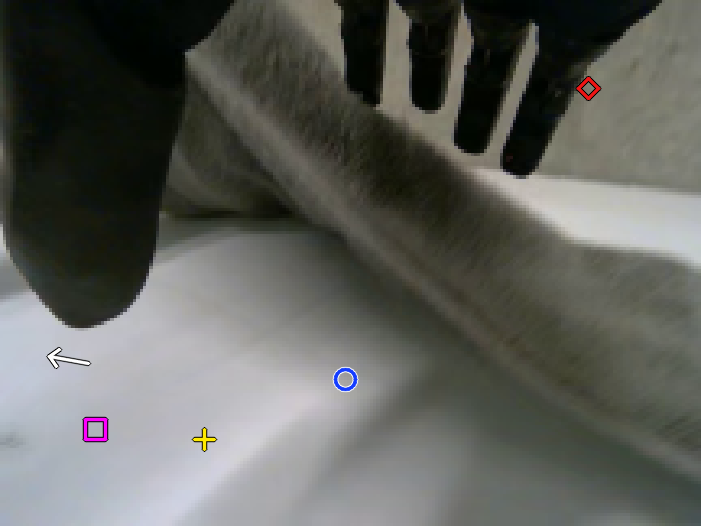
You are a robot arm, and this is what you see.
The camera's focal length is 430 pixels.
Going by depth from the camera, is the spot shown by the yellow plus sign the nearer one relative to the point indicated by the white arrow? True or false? True
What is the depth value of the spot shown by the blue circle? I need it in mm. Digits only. 265
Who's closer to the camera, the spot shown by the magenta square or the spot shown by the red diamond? spot shown by the magenta square
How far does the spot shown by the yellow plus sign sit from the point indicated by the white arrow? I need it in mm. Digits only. 148
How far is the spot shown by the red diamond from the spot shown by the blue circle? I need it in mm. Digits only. 542
